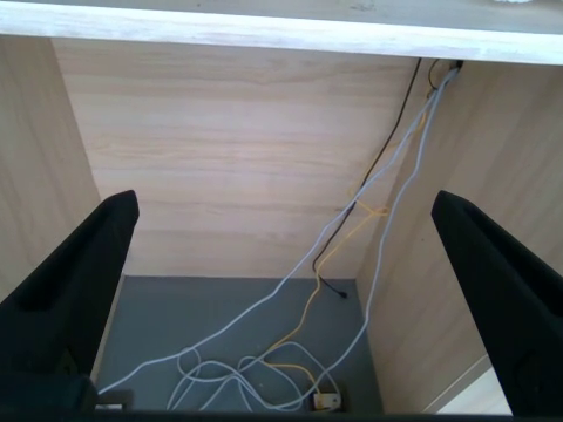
depth of the spot at (142, 346)
1) 104 centimetres
2) 48 centimetres
Answer:
1
From where this photo was taken, how far away is the spot at (401, 374)?
1) 151 centimetres
2) 92 centimetres
Answer:
2
farther from camera: the spot at (409, 203) than the spot at (156, 239)?
1) No
2) Yes
Answer:
1
If you measured straight from the spot at (79, 118) to the spot at (401, 374) with a ruler, what would you get?
1) 384 centimetres
2) 92 centimetres
3) 238 centimetres
4) 148 centimetres
Answer:
2
What's the camera's distance to the spot at (409, 143)?
1) 183 centimetres
2) 780 centimetres
3) 378 centimetres
4) 88 centimetres
Answer:
4
